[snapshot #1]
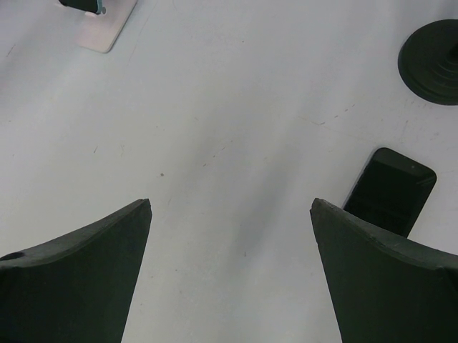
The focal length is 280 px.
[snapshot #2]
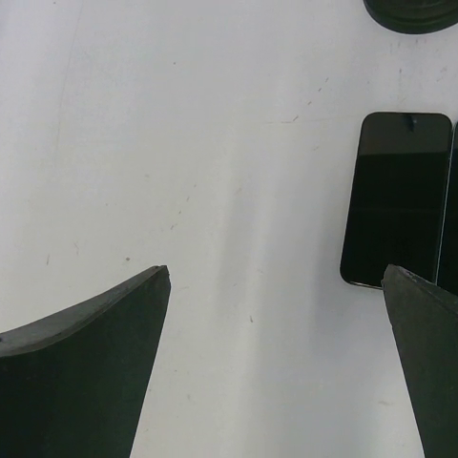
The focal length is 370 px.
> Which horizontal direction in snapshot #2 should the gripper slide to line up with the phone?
right
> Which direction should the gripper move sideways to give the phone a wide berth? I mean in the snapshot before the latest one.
left
